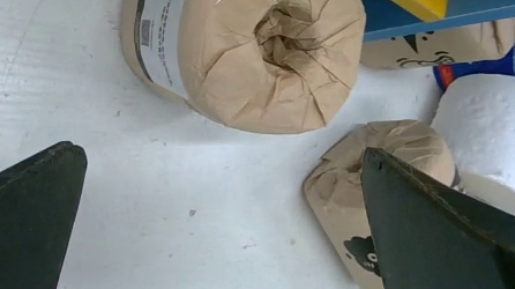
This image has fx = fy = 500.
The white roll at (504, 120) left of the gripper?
No

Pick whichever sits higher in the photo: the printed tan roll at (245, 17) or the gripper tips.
The printed tan roll at (245, 17)

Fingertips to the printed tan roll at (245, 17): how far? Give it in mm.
Approximately 98 mm

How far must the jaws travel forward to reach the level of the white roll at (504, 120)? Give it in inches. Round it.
Approximately 7 in

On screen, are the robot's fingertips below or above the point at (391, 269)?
Above

